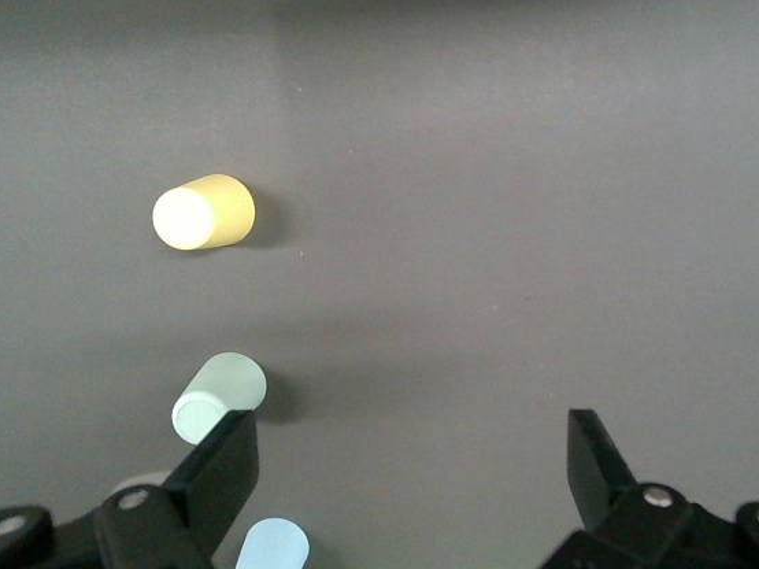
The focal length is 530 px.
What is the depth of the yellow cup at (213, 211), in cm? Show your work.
Real size ≈ 9.8 cm
Opposite edges: (155, 226), (252, 201)
Size in the image = √((252 - 155)² + (226 - 201)²) = 100 px
Depth = focal length · real size / size in the image = 530 · 9.8 / 100 = 51.9 cm
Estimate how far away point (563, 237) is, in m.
0.571
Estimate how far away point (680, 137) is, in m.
0.556
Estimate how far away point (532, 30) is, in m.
0.538
